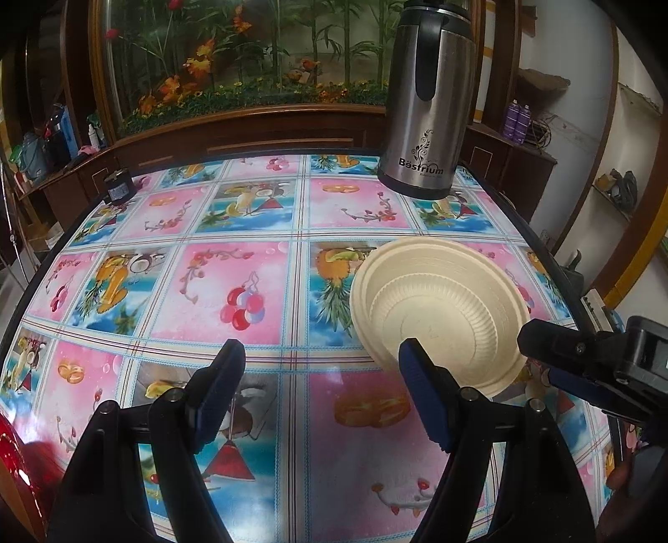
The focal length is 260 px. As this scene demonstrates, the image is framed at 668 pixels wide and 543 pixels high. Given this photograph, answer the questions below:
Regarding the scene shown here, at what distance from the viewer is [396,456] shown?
13.4cm

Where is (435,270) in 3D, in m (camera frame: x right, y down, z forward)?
(0.104, -0.003, 0.220)

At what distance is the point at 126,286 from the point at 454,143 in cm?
46.1

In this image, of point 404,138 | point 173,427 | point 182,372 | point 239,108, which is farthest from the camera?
point 239,108

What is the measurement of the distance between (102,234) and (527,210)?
5.788 ft

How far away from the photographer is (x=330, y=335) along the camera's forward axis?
7.88 inches

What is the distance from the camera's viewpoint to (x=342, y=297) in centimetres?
22.7

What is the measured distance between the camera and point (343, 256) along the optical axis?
10.37 inches

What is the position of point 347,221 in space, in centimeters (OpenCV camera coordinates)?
(3.2, -6.3, 30.6)

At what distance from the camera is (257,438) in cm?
14.3

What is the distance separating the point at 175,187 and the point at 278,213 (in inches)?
8.97

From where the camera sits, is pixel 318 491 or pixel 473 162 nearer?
pixel 318 491

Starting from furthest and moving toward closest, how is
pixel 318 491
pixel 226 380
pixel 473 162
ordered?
pixel 473 162
pixel 318 491
pixel 226 380

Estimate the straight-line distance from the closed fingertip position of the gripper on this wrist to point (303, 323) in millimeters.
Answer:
79

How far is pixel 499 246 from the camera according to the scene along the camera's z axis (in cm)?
28.3

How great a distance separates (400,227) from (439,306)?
120 mm

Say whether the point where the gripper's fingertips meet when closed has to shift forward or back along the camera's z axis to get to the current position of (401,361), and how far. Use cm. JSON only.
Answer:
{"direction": "back", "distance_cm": 2.0}

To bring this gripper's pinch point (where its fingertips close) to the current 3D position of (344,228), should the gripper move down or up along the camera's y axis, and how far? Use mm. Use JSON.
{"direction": "up", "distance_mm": 87}

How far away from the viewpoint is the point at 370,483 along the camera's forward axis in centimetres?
12.2

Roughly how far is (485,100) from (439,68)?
126.6 cm

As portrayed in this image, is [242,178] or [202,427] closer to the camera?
[202,427]

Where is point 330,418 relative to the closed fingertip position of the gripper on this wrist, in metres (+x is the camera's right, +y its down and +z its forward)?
(0.007, 0.063, 0.024)

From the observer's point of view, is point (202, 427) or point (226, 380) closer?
point (202, 427)

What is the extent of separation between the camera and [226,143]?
1007 millimetres

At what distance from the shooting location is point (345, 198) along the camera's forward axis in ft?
1.124

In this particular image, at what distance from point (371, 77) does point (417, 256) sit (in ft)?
3.648

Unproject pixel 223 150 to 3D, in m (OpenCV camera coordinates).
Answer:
(-0.446, -0.562, 1.021)
